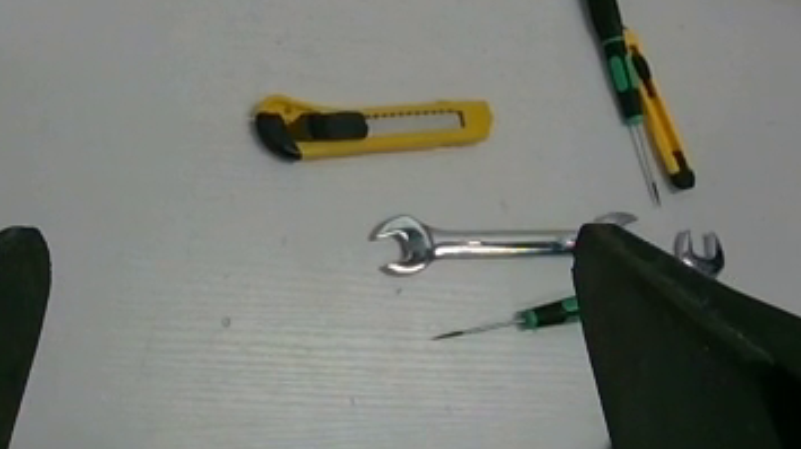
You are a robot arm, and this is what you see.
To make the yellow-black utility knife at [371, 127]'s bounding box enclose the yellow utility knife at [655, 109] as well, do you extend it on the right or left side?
right
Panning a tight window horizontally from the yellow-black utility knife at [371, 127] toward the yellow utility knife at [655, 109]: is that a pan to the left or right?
right
